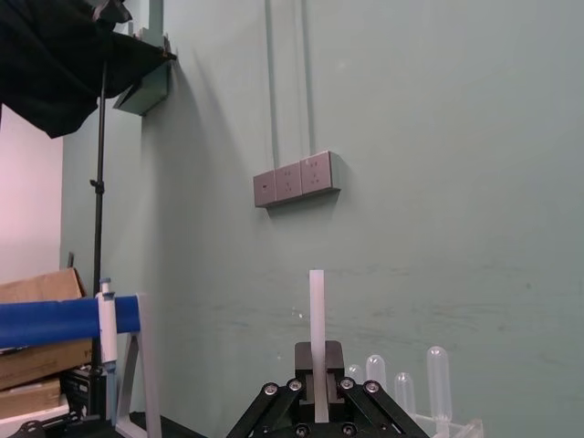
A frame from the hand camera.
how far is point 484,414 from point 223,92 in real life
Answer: 1091 millimetres
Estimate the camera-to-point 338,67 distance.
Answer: 847 millimetres
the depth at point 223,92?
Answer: 1166 millimetres
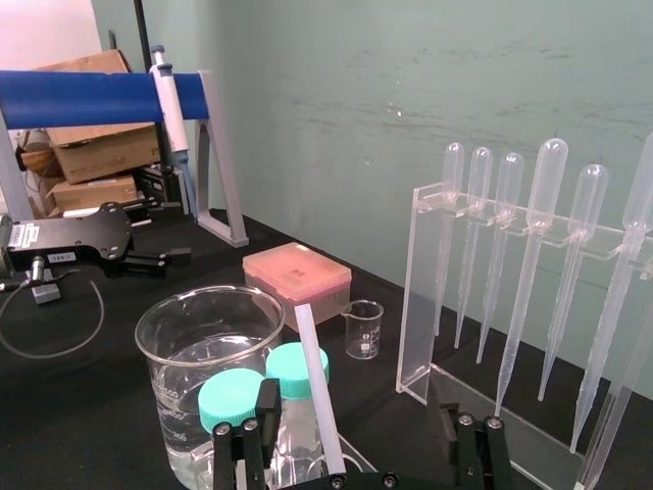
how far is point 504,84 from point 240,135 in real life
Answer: 871 millimetres
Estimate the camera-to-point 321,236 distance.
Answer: 1096 millimetres
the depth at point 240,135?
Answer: 1282 millimetres
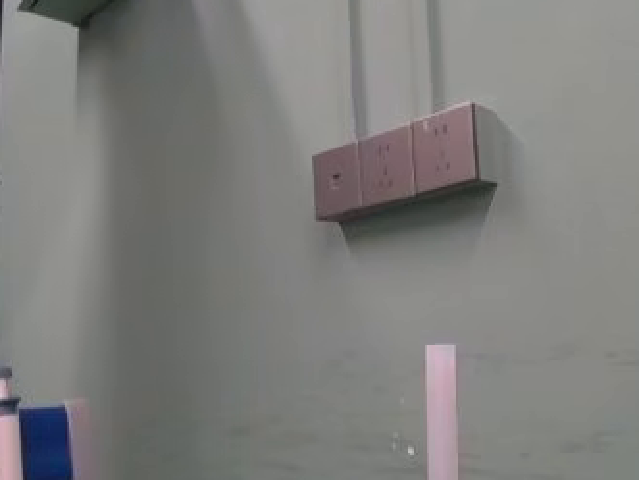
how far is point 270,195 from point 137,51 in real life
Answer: 518 millimetres
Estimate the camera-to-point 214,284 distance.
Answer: 1196 millimetres
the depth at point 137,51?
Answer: 1451 millimetres
